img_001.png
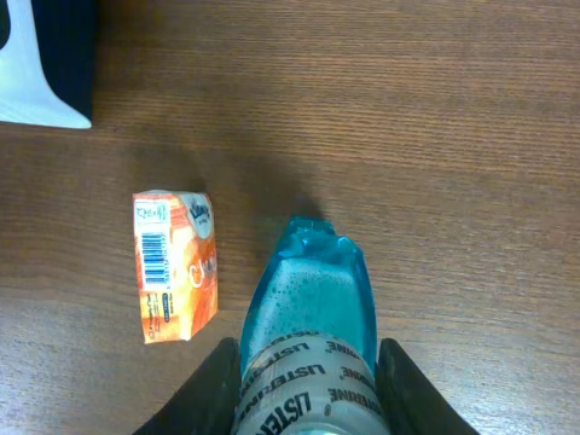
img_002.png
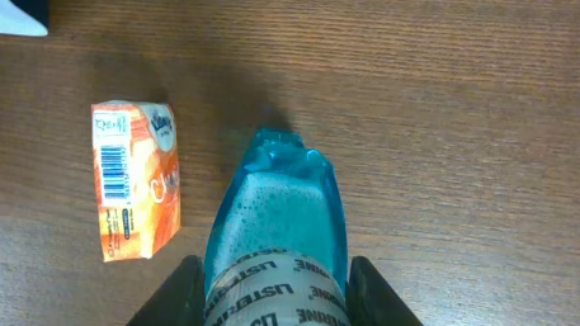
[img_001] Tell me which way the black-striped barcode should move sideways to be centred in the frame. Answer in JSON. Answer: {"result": "right"}
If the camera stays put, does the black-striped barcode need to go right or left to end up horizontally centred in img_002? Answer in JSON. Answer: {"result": "right"}
